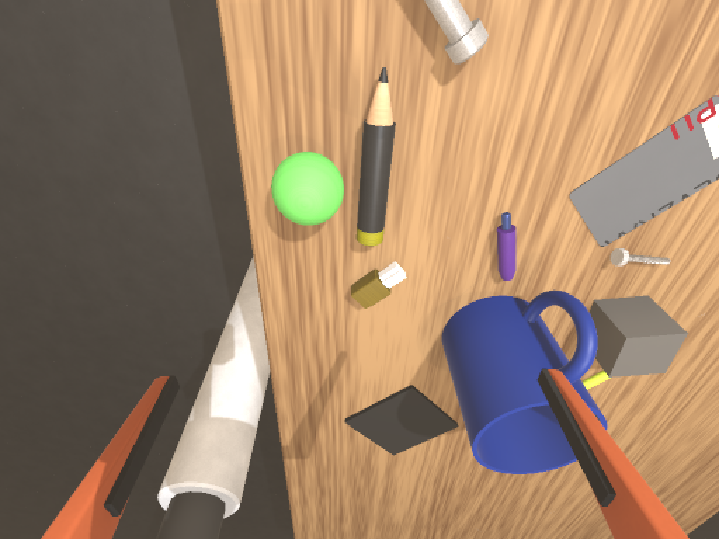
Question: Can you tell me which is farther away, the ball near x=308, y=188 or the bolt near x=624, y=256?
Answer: bolt

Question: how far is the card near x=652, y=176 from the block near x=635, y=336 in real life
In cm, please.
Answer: 10.5

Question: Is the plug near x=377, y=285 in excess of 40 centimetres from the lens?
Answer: no

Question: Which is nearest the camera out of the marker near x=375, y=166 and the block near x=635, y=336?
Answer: marker

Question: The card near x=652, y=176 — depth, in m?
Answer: 0.224

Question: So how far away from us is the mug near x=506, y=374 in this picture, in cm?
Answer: 22.2

